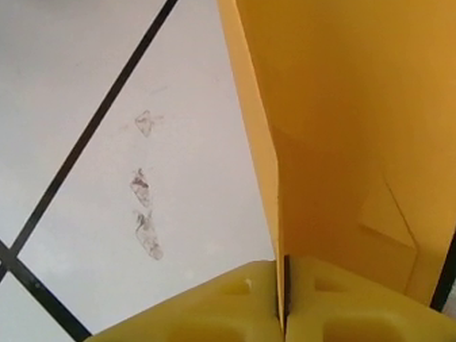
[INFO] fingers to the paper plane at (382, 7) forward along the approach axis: 0.050 m
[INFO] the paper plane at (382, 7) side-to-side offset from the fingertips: 0.023 m to the right
